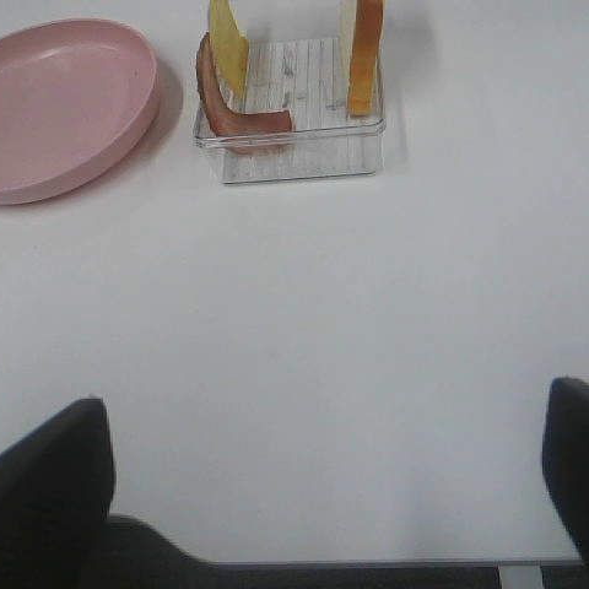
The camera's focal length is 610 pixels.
Operator: Horizontal and vertical move so the jaws point at the slice at <367, 39> in centimeters? Digits only. Use signs: + is right and down.
Robot: (+4.2, -7.1)
Operator: What distance along the pointing axis separates the jaws from the slice at <367, 39> in centimeters? Digits only.
Robot: 35.6
